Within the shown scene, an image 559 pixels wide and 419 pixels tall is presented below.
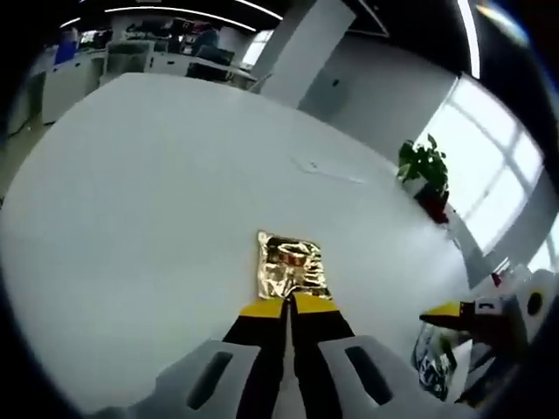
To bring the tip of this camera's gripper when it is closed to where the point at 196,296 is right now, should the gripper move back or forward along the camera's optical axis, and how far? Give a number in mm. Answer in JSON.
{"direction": "back", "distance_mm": 28}

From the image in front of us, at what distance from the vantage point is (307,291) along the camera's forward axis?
0.441 feet

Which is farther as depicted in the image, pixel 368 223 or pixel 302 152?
pixel 302 152

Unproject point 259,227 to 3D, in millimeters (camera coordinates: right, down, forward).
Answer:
(-21, 16, 165)

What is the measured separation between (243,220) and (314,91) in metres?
3.70

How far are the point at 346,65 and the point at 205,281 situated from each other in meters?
3.67

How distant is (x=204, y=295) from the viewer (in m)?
0.10

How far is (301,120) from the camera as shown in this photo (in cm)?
65.4

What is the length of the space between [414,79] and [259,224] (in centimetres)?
305.7

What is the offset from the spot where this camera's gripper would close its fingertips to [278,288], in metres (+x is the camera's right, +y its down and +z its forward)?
(-0.001, 0.007, 0.002)

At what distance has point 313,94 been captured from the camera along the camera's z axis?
3038 mm

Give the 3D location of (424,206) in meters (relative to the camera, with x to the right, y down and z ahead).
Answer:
(0.832, -0.017, 0.863)

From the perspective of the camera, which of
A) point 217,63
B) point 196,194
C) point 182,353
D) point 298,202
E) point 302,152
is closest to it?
point 182,353

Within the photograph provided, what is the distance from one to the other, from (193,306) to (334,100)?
134.71 inches

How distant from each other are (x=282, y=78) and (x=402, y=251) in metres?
2.70

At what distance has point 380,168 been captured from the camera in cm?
77.5

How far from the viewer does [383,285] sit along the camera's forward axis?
18.8cm

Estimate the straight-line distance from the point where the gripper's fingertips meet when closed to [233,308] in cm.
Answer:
3.8

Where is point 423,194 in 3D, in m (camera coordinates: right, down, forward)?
(0.824, -0.089, 0.861)

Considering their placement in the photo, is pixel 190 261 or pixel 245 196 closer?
pixel 190 261

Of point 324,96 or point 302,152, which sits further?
point 324,96

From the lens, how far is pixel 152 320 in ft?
0.23

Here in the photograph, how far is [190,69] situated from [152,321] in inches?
130.97

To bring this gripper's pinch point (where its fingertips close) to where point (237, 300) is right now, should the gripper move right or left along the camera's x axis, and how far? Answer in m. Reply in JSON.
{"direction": "left", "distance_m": 0.027}

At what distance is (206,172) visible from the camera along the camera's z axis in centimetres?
18.3

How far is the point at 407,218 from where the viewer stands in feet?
1.46

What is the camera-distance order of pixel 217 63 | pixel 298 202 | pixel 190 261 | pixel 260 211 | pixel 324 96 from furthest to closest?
pixel 324 96, pixel 217 63, pixel 298 202, pixel 260 211, pixel 190 261
